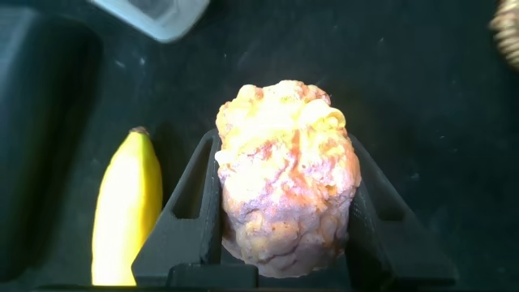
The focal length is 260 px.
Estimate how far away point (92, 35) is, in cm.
15.8
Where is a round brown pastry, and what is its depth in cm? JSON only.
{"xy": [289, 170], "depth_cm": 9.0}
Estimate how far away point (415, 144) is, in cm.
13.3
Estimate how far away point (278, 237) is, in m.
0.087
